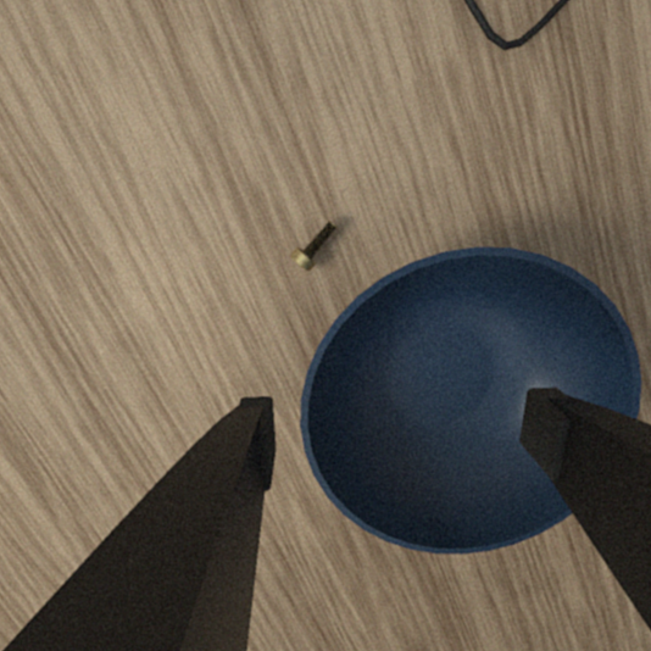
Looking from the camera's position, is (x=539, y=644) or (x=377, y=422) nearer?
(x=377, y=422)

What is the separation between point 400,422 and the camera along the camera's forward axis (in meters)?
0.205

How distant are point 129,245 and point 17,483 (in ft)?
0.482

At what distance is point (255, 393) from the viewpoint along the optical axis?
0.669ft

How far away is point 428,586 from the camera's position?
9.47 inches

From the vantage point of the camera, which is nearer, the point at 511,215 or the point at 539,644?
the point at 511,215

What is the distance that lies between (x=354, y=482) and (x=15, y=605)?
226mm

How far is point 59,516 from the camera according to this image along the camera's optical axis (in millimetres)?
222

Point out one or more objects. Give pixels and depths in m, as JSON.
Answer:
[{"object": "bowl", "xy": [457, 395], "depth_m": 0.202}, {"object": "bolt", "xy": [312, 248], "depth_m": 0.176}]

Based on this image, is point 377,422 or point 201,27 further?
point 377,422

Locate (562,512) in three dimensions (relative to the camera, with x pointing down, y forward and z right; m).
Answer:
(0.079, 0.173, 0.101)

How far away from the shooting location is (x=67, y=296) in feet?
0.618

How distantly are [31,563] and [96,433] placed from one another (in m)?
0.098

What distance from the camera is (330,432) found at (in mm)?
183

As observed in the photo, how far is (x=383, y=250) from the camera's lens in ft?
0.608

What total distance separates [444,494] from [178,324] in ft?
0.498

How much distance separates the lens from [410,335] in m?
0.193

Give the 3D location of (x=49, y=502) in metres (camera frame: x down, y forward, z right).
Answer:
(0.097, 0.220, -0.151)
